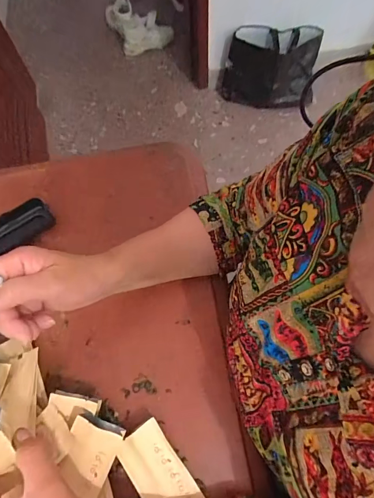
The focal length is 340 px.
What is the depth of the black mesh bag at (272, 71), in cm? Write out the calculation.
Endpoints: (224, 67), (313, 66)
Real size: about 34.6 cm
Apparent size = sqrt((313 - 224)^2 + (67 - 66)^2) = 89 px
Distance = focal length * real size / apparent size = 340 * 34.6 / 89 = 132.2 cm
